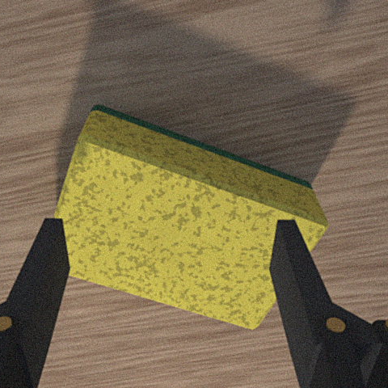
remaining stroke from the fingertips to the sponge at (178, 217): 24 millimeters
